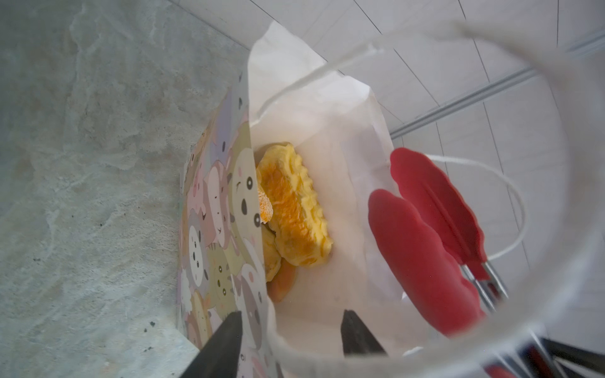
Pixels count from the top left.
**What's the distance to the smooth yellow-orange bread near <299, 225> from the camera position? No need to be exact.**
~24 cm

**how wide the smooth yellow-orange bread near <299, 225> is? No need to be exact.**
~6 cm

